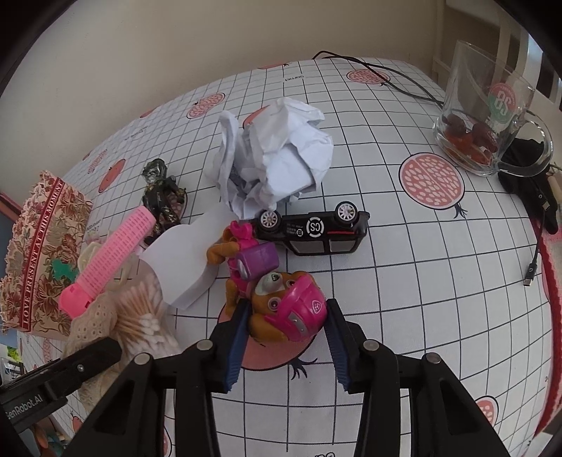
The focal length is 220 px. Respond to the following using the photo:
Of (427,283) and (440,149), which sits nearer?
(427,283)

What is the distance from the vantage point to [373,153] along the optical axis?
169mm

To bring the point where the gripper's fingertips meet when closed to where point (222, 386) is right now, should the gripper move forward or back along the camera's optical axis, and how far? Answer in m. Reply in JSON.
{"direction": "back", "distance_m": 0.066}

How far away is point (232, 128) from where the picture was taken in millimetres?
95

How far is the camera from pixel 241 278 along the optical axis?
0.370 ft

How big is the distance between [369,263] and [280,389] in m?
0.100

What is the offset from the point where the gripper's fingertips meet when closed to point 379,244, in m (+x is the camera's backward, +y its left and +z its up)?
(-0.009, -0.063, 0.039)

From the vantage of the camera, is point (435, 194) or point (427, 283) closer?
point (427, 283)

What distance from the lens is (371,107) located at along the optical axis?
198 millimetres

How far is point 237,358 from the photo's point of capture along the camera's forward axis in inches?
3.23

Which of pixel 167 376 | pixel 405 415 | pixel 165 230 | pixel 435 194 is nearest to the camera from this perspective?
pixel 167 376

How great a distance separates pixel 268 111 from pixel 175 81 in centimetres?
47.0

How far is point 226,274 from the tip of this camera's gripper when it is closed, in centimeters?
5.2

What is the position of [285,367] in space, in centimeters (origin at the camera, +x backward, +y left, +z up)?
(-12.0, 0.0, -7.4)

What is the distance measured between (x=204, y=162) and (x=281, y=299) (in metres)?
0.180

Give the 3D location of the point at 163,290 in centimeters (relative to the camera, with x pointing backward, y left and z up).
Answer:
(-12.9, 8.3, -2.9)

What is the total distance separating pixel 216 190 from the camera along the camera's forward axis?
188 mm

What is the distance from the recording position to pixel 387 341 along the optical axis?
114mm

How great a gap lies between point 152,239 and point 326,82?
0.298m

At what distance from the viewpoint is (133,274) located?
173mm

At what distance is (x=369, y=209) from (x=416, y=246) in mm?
44

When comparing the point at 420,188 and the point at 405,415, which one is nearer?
the point at 405,415

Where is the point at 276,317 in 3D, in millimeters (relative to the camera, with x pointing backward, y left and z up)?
(-99, 4, -33)

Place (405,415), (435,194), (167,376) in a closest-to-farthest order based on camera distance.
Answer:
(167,376), (405,415), (435,194)

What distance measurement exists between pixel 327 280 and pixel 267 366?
0.068 metres

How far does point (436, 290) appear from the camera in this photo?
0.117 metres

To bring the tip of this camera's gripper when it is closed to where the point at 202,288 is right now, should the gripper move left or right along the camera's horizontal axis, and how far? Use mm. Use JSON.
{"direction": "left", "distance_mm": 58}
